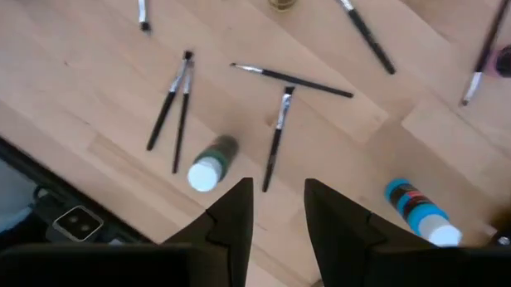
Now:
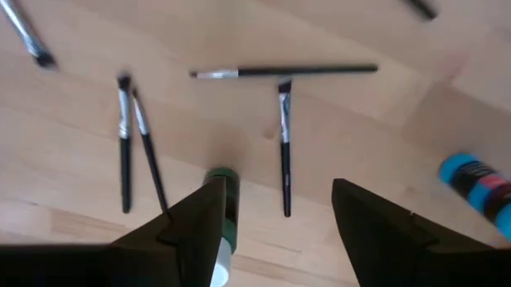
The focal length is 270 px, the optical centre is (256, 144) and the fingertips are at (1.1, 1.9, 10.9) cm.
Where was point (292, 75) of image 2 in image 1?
[296, 84]
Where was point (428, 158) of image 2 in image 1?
[377, 175]
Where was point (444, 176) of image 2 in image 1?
[387, 192]
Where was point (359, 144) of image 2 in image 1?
[331, 149]
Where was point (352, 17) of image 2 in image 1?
[342, 58]
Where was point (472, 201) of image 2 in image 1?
[398, 208]
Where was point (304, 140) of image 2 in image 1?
[293, 134]
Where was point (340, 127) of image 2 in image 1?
[320, 131]
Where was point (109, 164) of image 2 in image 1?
[151, 109]
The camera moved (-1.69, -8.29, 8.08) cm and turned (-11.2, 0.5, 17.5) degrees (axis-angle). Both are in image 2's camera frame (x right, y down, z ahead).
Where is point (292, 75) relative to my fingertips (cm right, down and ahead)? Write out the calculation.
Same point in image 1: (296, 84)
Lens distortion: small
With the camera's turn undone = (296, 84) rotated by (11.2, -0.5, -17.5) degrees = (267, 16)
Shift in y = 16 − 75 = -59 px
Pixels from centre = 16 − 144 = -128 px
Depth = (focal length × move down − pixels from centre × move ahead) ÷ shift = (270 × (-8.29) − (-128) × 8.08) ÷ (-59) = (-2238.3 − (-1034.24)) ÷ (-59) = -1204.06 ÷ (-59) = 20.4 cm
Right of the camera = (x − centre x) × depth ÷ focal length = (292 − 256) × 20.4 ÷ 270 = 2.7 cm
Down from the camera = (y − centre y) × depth ÷ focal length = (75 − 144) × 20.4 ÷ 270 = -5.2 cm
Offset = (right, down, depth) − fingertips = (2.7, -5.2, 20.4) − (1.1, 1.9, 10.9) = (1.6, -7.1, 9.5) cm
If I closed now, would that point be between the fingertips? no
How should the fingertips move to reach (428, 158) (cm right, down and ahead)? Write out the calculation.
Same point in image 1: (377, 175)
Lens distortion: small
With the camera's turn undone = (377, 175) rotated by (11.2, -0.5, -17.5) degrees = (371, 85)
Shift in y = 85 − 158 = -73 px
Pixels from centre = 85 − 144 = -59 px
Depth = (focal length × move down − pixels from centre × move ahead) ÷ shift = (270 × (-8.29) − (-59) × 8.08) ÷ (-73) = (-2238.3 − (-476.72)) ÷ (-73) = -1761.58 ÷ (-73) = 24.1 cm
Right of the camera ≈ 15.5 cm
Down from the camera ≈ 1.3 cm
Offset = (right, down, depth) − fingertips = (15.5, 1.3, 24.1) − (1.1, 1.9, 10.9) = (14.4, -0.6, 13.2) cm
If I closed now, would that point be between the fingertips? no
